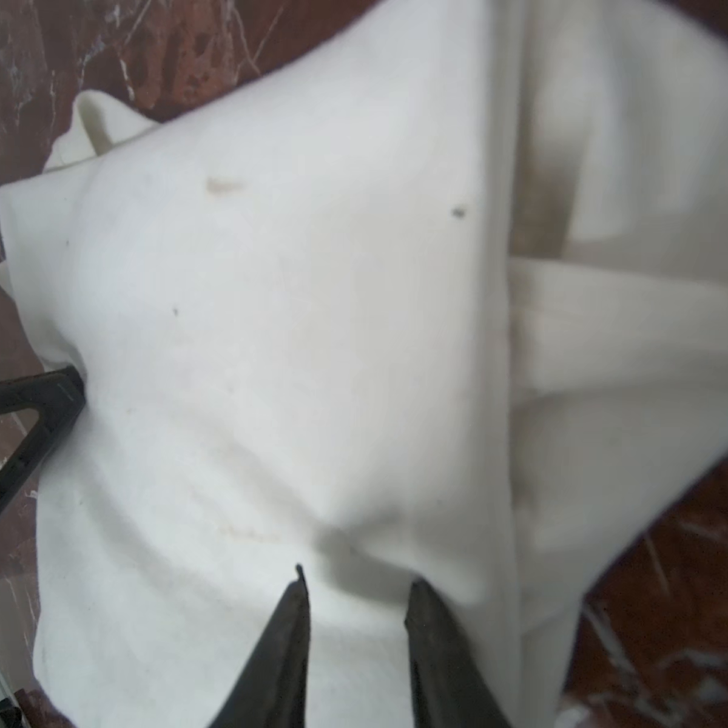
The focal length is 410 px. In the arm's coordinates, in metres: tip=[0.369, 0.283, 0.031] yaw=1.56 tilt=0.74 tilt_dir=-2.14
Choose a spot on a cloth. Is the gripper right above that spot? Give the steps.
Cloth: at (282, 292)
Where the gripper would land: (356, 595)
Error right in the picture ≈ -0.018 m
Error up in the picture ≈ 0.066 m
Picture right, in the arm's axes = (cos(yaw), sin(yaw)) = (cos(1.56), sin(1.56)) = (0.011, 1.000)
Picture up, in the arm's axes = (-sin(yaw), cos(yaw)) = (-1.000, 0.011)
Move = error right * picture right + error up * picture up = -0.018 * (0.011, 1.000) + 0.066 * (-1.000, 0.011) = (-0.066, -0.017) m
Goal = tip + move = (0.369, 0.283) + (-0.066, -0.017) = (0.303, 0.266) m
Distance to move = sqrt((-0.066)^2 + (-0.017)^2) = 0.068 m
Lined up (within 0.02 m)? 0.068 >= 0.02, so no
